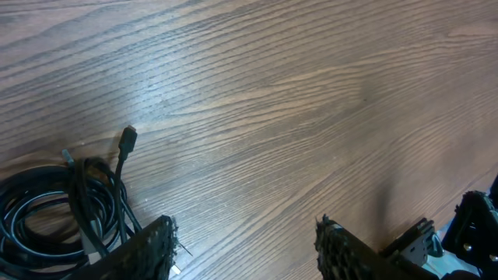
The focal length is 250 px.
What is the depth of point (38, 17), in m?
0.227
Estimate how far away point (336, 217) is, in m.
0.426
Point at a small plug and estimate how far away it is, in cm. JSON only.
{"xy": [128, 136], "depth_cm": 26.9}
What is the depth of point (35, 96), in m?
0.231
